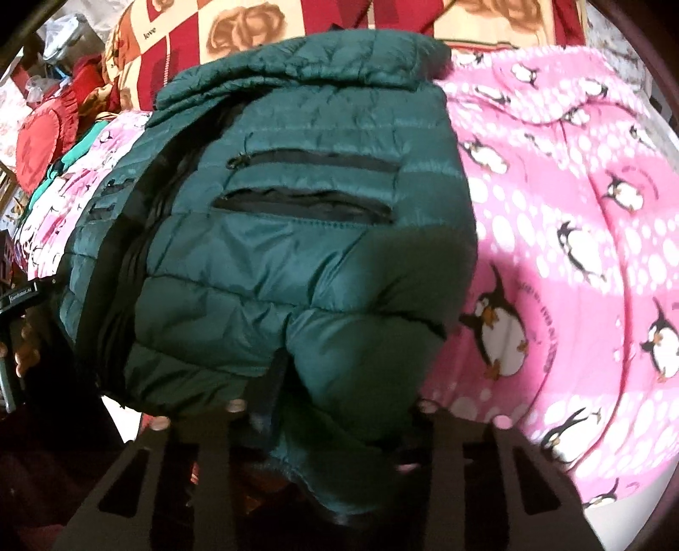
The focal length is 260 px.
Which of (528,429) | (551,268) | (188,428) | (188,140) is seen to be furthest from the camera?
(188,140)

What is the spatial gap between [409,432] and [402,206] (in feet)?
0.34

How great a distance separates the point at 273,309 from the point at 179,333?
61 mm

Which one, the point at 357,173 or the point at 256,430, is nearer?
the point at 256,430

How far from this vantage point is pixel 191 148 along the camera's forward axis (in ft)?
0.66

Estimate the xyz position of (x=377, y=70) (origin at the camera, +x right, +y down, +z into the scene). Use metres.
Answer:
(0.050, -0.221, 0.190)

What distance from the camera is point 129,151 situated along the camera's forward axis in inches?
10.91

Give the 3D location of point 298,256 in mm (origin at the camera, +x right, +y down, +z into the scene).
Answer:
(-13, -15, 118)

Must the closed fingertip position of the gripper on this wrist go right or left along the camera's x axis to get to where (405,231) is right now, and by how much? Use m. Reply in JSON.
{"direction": "right", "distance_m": 0.032}

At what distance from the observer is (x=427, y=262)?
9.8cm

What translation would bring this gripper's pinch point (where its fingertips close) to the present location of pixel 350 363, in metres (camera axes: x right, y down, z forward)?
(0.007, -0.011, -0.040)

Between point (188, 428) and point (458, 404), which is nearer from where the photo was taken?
point (188, 428)

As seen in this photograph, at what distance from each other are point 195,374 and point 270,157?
14.7 cm

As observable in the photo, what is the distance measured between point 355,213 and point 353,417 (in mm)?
93

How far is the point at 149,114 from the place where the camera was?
0.45 m

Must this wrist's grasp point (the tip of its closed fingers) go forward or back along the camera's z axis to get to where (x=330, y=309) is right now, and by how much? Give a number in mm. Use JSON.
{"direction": "back", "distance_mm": 22}

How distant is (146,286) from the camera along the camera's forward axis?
145 mm

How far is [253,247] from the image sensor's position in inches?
4.93

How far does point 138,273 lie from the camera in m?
0.15

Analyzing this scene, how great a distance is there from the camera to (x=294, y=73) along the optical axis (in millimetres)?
214

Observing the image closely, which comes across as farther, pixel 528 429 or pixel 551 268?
pixel 551 268

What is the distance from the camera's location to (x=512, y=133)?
0.19 meters

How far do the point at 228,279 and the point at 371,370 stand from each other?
0.270ft

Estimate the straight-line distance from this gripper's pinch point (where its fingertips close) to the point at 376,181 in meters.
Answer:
0.10

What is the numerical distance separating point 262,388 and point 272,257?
61 mm

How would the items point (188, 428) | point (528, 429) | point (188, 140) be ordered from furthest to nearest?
1. point (188, 140)
2. point (528, 429)
3. point (188, 428)

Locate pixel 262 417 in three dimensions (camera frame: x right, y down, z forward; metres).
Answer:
(-0.020, 0.040, 0.072)
